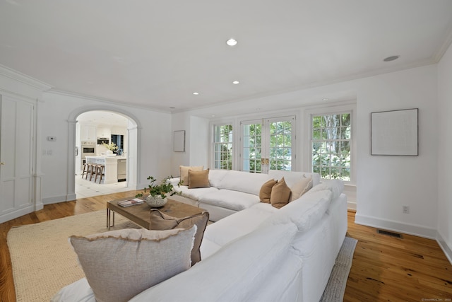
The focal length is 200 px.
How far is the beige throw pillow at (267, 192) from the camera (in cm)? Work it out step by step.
Opposite edges: (271, 179), (262, 202)
Actual span ≈ 38.2 cm
Apparent span = sqrt((271 - 262)^2 + (202 - 179)^2) = 25 px
Distance = focal length * actual span / apparent span = 200 * 38.2 / 25 = 305.6 cm
